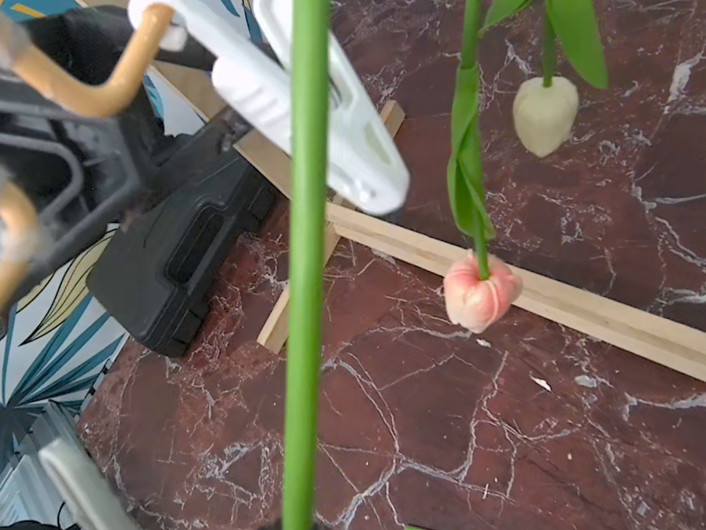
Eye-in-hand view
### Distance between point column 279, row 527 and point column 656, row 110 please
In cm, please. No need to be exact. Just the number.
45

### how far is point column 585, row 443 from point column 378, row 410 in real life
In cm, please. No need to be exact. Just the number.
15

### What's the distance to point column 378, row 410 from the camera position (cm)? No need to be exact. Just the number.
45

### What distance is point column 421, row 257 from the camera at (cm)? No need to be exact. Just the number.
46

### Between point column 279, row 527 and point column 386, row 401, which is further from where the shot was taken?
point column 386, row 401

